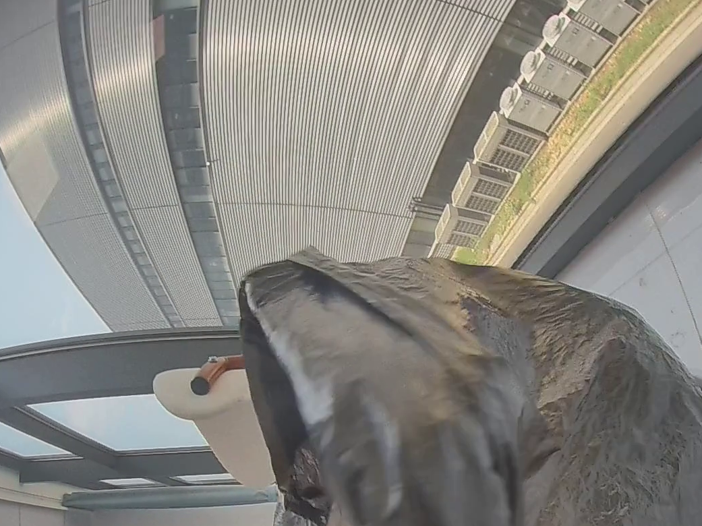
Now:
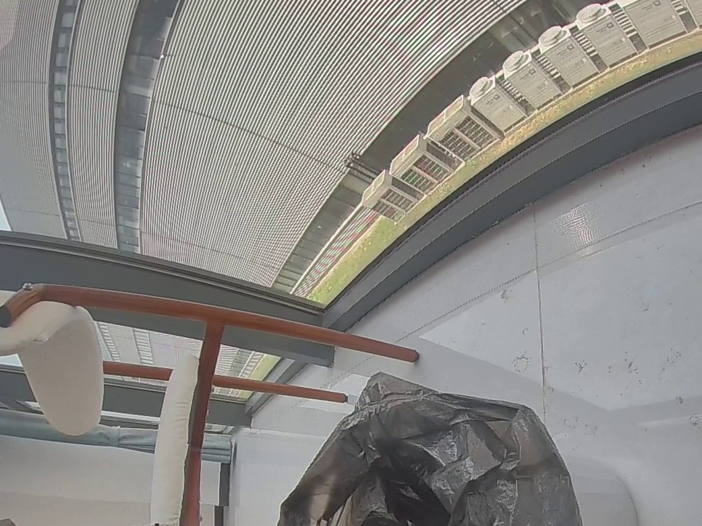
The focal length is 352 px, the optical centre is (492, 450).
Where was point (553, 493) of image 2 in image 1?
moved
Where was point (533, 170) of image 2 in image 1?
[634, 162]
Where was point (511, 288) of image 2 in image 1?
[646, 274]
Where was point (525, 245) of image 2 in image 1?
[647, 231]
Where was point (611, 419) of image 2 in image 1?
out of view
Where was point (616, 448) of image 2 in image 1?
out of view
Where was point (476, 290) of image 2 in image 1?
[610, 284]
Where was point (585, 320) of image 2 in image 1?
out of view
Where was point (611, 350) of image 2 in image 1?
out of view
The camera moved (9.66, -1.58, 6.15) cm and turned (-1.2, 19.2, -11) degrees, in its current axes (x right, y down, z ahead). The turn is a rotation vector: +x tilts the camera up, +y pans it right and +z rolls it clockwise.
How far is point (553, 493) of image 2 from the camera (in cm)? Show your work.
Same point in image 1: it moved, so can't triangulate
Depth ≈ 19.1 cm
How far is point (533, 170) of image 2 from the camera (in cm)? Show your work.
Same point in image 1: (634, 162)
Lens distortion: too large to triangulate
Depth ≈ 45.3 cm
